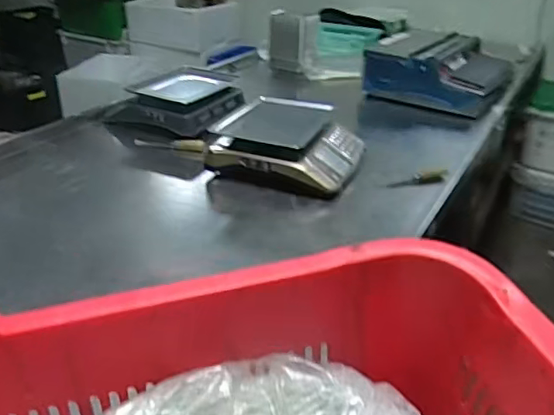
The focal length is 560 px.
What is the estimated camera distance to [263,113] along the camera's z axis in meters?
1.511

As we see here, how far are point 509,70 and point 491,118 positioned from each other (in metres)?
0.451

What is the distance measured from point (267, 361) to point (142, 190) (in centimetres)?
103.5

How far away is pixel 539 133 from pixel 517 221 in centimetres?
41.2

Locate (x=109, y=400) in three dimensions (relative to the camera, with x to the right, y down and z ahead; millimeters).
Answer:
(-120, 139, 404)

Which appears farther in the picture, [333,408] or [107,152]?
[107,152]

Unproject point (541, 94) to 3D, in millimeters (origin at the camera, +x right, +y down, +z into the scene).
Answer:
(1115, -479, 2361)

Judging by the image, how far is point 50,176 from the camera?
4.618 feet

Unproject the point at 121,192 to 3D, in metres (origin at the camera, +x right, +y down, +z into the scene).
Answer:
(-0.382, -0.037, 1.383)

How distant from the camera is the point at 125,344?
1.278 feet

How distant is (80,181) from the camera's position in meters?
1.403

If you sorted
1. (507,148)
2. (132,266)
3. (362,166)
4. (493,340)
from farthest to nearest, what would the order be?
1. (507,148)
2. (362,166)
3. (132,266)
4. (493,340)

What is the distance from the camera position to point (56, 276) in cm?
107.0

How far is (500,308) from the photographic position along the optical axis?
0.375m

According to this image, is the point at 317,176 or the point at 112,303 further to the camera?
the point at 317,176

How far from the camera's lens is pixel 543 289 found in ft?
7.143

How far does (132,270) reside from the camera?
1072 millimetres

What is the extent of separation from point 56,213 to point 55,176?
6.47 inches

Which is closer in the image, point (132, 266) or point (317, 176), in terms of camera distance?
point (132, 266)

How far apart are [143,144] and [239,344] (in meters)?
1.220

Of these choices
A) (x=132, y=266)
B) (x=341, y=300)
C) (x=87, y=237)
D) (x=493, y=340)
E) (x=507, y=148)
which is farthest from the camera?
(x=507, y=148)

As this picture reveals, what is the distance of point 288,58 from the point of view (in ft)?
7.172

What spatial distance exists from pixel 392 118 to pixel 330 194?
0.664m
